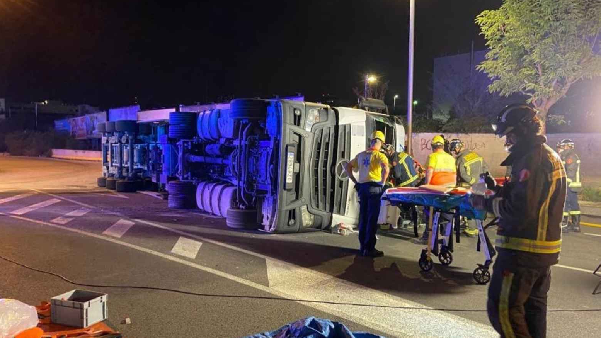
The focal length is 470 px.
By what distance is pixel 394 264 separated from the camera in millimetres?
7195

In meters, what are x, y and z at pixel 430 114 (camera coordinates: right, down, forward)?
(10.34, -4.33, 37.01)

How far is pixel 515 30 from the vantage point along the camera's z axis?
15.6 meters

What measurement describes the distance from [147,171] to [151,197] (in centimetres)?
154

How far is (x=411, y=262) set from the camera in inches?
288

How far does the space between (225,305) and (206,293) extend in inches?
20.4

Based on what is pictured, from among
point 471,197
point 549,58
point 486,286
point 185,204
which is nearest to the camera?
point 471,197

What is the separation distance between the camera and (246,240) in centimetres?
880

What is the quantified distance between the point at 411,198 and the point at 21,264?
5.82 m

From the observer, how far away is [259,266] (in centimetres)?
699

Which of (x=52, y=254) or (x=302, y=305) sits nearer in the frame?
(x=302, y=305)

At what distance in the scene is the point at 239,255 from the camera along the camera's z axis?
7.61 meters

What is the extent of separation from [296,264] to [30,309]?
3.76 meters

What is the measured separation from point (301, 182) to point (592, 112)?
23.4 metres

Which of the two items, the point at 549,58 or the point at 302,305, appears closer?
the point at 302,305

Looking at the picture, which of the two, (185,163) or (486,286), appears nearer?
(486,286)

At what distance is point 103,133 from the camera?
18.4 metres

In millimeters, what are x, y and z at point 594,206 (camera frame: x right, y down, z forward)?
(8820, 1127, 13885)

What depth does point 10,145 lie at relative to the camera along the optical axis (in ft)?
181

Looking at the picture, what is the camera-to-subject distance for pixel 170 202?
42.1 ft

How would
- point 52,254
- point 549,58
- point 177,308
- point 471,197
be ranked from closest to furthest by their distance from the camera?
point 471,197, point 177,308, point 52,254, point 549,58

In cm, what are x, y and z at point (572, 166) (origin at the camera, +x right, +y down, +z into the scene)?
(595, -5, 1012)

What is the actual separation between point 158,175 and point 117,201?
74.5 inches
